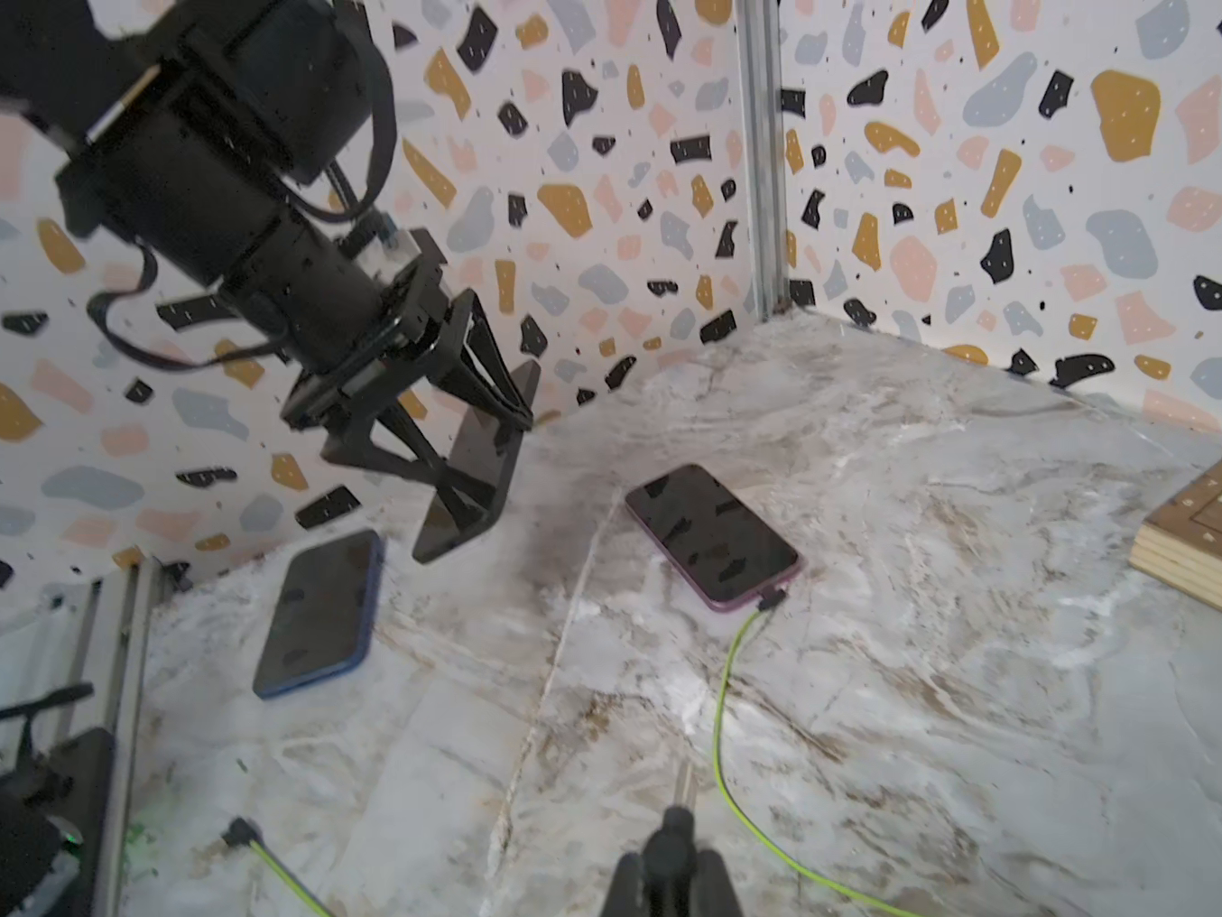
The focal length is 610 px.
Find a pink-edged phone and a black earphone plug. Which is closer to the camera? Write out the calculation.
Pink-edged phone: pixel (711, 533), depth ≈ 43.5 cm
Black earphone plug: pixel (675, 836), depth ≈ 9.7 cm
Compare the depths: 9.7 < 43.5
Answer: black earphone plug
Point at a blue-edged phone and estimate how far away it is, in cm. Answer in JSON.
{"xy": [318, 614], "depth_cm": 44.2}
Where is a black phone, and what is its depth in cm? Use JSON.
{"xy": [475, 468], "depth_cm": 38.8}
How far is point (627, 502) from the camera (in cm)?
48.0
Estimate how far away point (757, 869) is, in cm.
27.0
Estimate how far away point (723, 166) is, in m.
0.70
